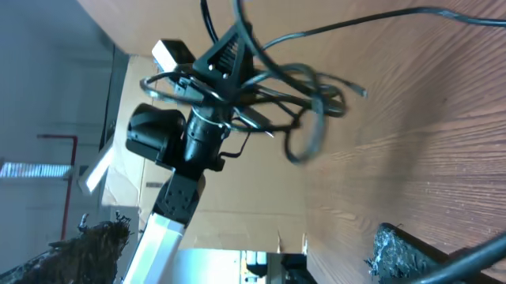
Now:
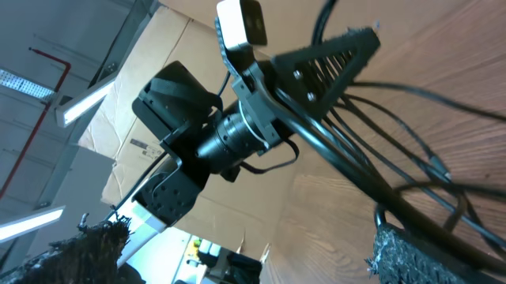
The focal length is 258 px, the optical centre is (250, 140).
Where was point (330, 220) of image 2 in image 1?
[344, 191]
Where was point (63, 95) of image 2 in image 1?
[80, 166]
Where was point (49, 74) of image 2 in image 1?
[61, 152]
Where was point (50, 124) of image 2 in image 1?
[78, 196]
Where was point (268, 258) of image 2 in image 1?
[308, 247]
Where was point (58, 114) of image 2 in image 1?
[81, 185]
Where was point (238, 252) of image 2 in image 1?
[279, 251]
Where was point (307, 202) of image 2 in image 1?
[322, 183]
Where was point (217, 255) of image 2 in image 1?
[266, 262]
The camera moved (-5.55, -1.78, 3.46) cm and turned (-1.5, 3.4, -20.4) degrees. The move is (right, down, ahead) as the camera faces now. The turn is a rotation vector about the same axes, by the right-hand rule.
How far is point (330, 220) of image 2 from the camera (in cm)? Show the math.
In image 1: (344, 191)
Lens distortion: small
With the camera's turn undone = (344, 191) rotated by (1.5, -3.4, 20.4) degrees = (305, 210)
Parallax in x = 305 − 330 = -25 px
Pixels from centre = 305 − 250 = 55 px
Depth = (focal length × move right − pixels from centre × move ahead) / parallax = (258 × (-5.55) − 55 × 3.46) / (-25) = (-1431.9 − 190.3) / (-25) = -1622.2 / (-25) = 64.9 cm
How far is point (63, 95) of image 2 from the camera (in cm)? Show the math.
In image 1: (80, 166)
Lens distortion: small
With the camera's turn undone = (80, 166) rotated by (1.5, -3.4, 20.4) degrees = (60, 94)
Parallax in x = 60 − 63 = -3 px, too small to triangulate
Depth by eye ≈ 255.6 cm
